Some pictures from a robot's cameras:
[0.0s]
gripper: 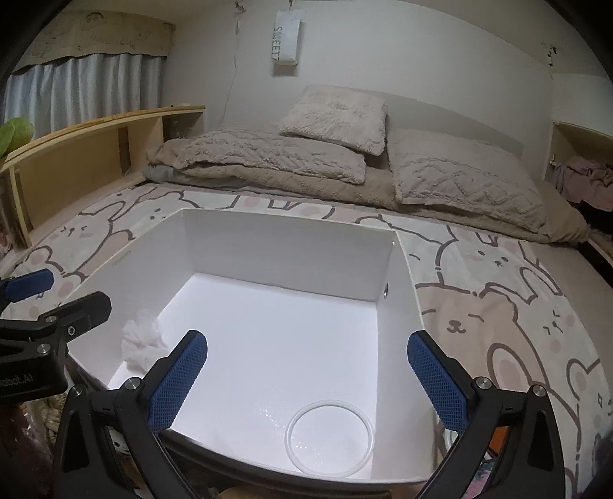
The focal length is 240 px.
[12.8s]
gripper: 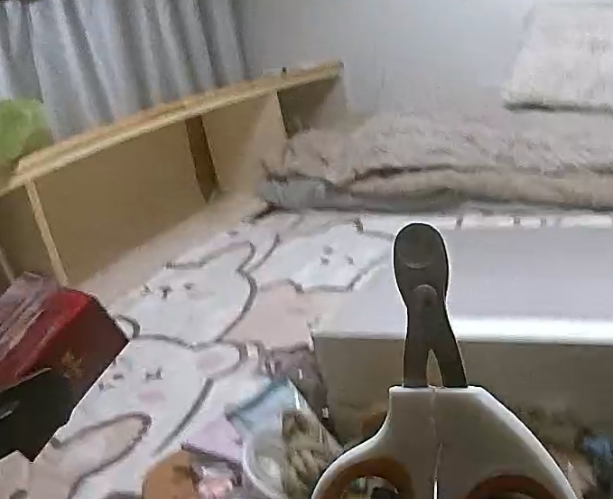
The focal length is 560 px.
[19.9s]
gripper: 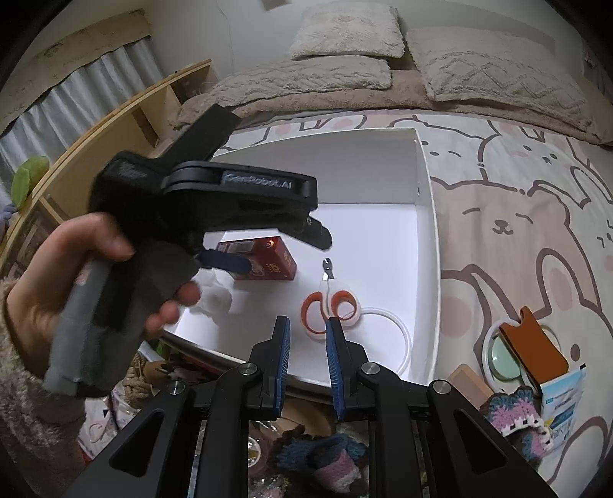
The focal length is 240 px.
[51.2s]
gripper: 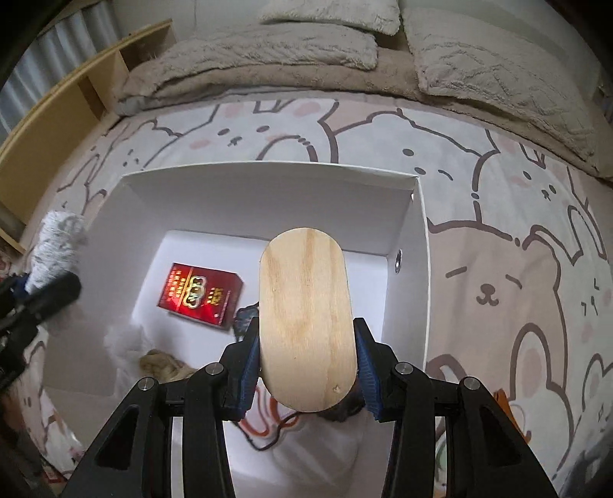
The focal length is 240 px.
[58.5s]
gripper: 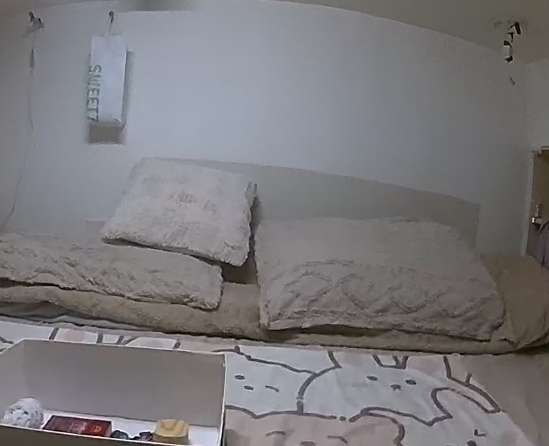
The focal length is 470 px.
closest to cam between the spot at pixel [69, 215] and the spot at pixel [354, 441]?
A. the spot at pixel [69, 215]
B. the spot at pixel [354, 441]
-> B. the spot at pixel [354, 441]
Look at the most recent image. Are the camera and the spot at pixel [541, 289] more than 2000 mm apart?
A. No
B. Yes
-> A. No
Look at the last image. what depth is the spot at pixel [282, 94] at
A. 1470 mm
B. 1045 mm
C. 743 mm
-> A. 1470 mm
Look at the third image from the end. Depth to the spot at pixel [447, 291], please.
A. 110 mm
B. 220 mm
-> B. 220 mm
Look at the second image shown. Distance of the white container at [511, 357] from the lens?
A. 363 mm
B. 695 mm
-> A. 363 mm
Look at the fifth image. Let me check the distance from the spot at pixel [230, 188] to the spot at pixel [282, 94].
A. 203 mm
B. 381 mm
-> B. 381 mm
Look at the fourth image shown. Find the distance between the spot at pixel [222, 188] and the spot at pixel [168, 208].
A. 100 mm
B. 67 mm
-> A. 100 mm
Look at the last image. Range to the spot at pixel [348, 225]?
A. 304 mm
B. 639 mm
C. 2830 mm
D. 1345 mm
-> D. 1345 mm
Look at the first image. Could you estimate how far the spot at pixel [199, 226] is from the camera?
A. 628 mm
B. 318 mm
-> B. 318 mm
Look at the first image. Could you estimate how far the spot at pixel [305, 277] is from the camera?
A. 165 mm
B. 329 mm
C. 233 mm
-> B. 329 mm
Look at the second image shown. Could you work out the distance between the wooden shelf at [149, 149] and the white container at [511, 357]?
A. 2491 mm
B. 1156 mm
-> B. 1156 mm
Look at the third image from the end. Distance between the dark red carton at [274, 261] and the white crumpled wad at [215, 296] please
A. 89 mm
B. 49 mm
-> A. 89 mm
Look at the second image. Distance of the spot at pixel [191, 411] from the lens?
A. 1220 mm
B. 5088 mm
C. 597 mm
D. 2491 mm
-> C. 597 mm
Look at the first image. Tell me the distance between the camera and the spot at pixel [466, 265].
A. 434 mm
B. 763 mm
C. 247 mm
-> A. 434 mm
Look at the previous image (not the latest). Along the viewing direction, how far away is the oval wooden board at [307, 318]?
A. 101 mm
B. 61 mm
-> A. 101 mm
